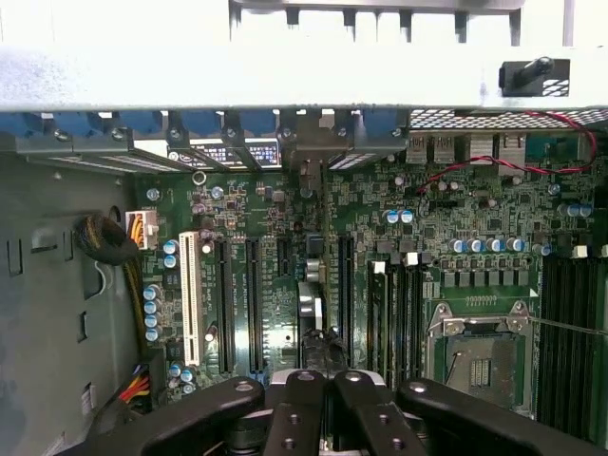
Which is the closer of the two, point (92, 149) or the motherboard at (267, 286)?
Point (92, 149) is closer to the camera.
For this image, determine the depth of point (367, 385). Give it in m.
0.11 metres or so.
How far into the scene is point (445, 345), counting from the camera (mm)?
259 millimetres, roughly.
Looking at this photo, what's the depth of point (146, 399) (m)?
Approximately 0.23 metres.
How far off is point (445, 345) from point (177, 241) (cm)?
Looks like 20 centimetres.
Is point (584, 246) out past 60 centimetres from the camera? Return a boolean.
false
